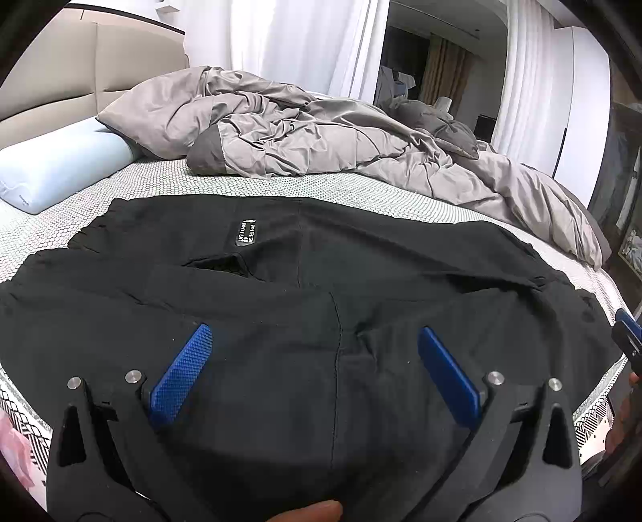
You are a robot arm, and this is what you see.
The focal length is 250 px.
**Question:** How much distance lies between the patterned bed sheet at column 281, row 189 and the small printed label at column 246, row 233, point to point? Use a full sentence.
**Answer:** The distance separating the patterned bed sheet at column 281, row 189 and the small printed label at column 246, row 233 is roughly 12 inches.

**Question:** How much distance lies between point column 410, row 57 and point column 332, row 266, point to point? Use a full sentence.
**Answer:** The distance separating point column 410, row 57 and point column 332, row 266 is roughly 181 inches.

**Question:** How much distance lies between point column 428, row 59 and point column 153, row 222, point to point? Use a full sentence.
**Answer:** The distance separating point column 428, row 59 and point column 153, row 222 is roughly 190 inches.

**Question:** How much distance lies between point column 460, row 412 and point column 170, row 116, point to point? Use a full sentence.
**Answer:** The distance separating point column 460, row 412 and point column 170, row 116 is roughly 35 inches.

**Question:** Which is the far one, the small printed label at column 246, row 233 or the patterned bed sheet at column 281, row 189? Use a full sentence.
**Answer:** Of the small printed label at column 246, row 233 and the patterned bed sheet at column 281, row 189, the one sitting further away is the patterned bed sheet.

**Question:** Depth of point column 129, row 103 from the viewer? Tell me briefly.
**Answer:** The depth of point column 129, row 103 is 20 inches.

